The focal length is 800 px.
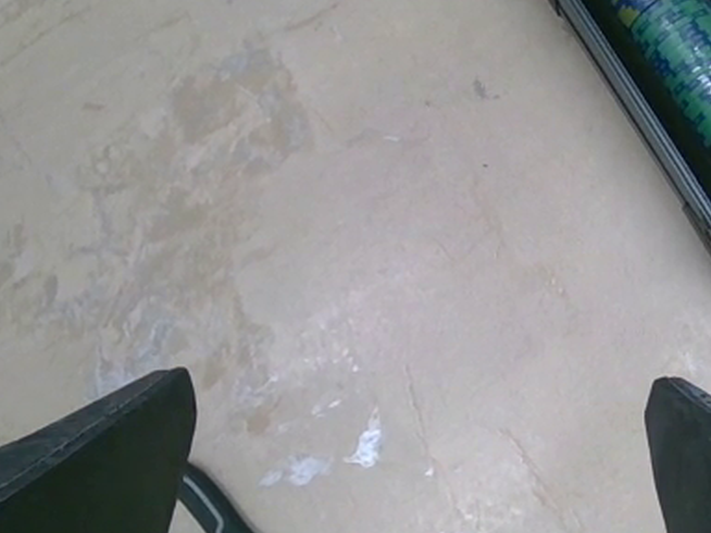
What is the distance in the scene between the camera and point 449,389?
0.40m

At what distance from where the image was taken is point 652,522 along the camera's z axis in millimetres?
352

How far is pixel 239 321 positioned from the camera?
445 mm

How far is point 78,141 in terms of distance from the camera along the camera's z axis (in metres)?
0.51

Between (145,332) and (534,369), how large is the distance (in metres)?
0.22

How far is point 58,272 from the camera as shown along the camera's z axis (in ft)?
1.62

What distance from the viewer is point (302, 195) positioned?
444mm

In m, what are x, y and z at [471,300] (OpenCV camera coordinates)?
(0.059, 0.017, 0.400)

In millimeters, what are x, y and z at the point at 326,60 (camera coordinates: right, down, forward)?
(-15, -116, 453)

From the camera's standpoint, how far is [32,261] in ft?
1.65

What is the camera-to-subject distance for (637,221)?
376 mm

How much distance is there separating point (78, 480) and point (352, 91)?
36.0cm

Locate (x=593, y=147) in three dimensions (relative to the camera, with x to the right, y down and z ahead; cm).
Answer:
(12.0, -6.0, 39.0)

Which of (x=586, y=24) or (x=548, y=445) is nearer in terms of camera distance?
(x=586, y=24)

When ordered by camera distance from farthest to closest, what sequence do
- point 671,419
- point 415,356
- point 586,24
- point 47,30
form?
point 47,30 > point 415,356 > point 586,24 > point 671,419

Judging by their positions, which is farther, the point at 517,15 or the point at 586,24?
the point at 517,15

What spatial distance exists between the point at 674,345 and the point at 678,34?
5.61 inches

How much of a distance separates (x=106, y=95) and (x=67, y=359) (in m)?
0.16

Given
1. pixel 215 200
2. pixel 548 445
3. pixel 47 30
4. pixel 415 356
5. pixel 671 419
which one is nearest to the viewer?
pixel 671 419

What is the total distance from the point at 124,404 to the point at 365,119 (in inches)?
13.06

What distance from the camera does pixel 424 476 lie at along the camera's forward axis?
0.39 meters

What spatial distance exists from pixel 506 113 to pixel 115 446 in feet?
1.08

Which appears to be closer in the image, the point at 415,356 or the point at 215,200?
the point at 415,356
